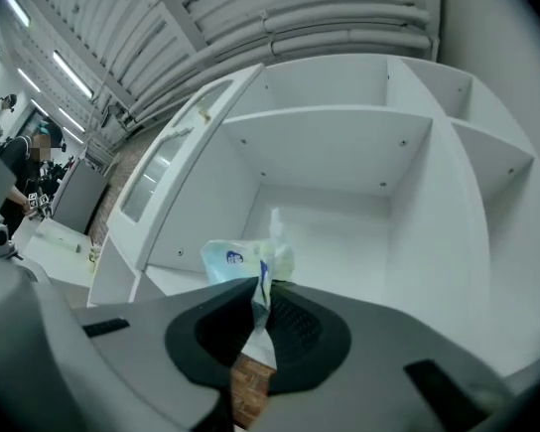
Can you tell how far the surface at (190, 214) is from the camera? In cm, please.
25.9 cm
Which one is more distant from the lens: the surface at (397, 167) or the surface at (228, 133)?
the surface at (228, 133)
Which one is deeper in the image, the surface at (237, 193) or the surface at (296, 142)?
the surface at (237, 193)
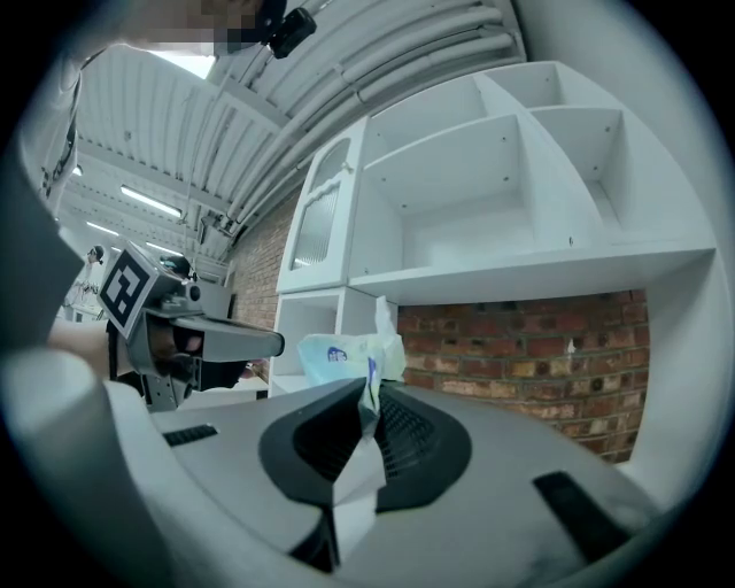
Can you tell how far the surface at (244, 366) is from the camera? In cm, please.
15.5 cm
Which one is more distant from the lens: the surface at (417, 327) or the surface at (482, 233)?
the surface at (417, 327)
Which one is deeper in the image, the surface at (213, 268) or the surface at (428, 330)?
the surface at (213, 268)
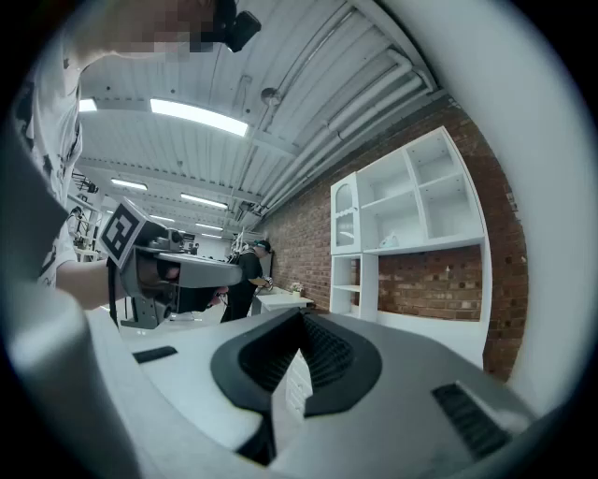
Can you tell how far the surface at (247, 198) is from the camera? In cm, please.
337.3 cm
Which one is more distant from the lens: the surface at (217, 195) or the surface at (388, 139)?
the surface at (217, 195)
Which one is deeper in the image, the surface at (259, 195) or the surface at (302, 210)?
the surface at (259, 195)
